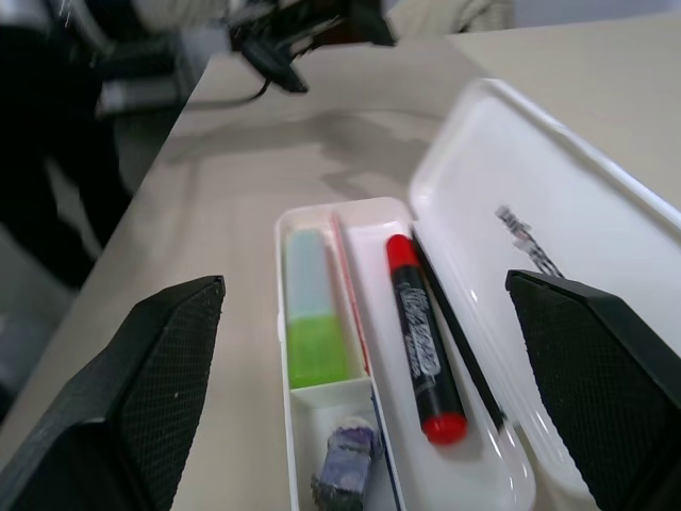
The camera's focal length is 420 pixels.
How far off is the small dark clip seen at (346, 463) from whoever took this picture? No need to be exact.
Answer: 14 cm
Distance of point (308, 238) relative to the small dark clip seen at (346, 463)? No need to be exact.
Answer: 13 cm
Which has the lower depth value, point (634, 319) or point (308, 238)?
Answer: point (634, 319)
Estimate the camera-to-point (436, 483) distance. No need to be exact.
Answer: 14 cm
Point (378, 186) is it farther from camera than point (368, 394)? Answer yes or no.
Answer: yes
